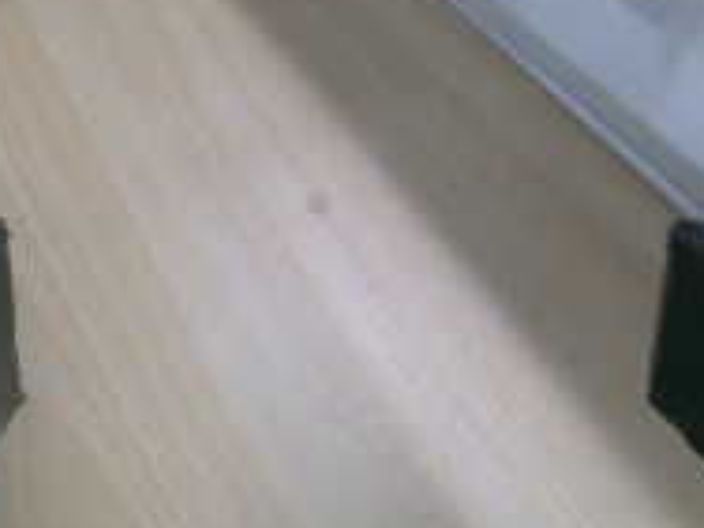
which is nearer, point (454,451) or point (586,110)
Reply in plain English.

Of point (454,451) and point (586,110), the lower depth value goes to point (454,451).

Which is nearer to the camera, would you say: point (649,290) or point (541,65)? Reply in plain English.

Looking at point (649,290) and point (541,65), the camera sits closer to point (649,290).

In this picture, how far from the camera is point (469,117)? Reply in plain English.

Relative to the camera, point (469,117) sits at a depth of 220 millimetres.

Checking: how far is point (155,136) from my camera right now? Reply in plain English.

The camera sees point (155,136) at a depth of 220 millimetres.

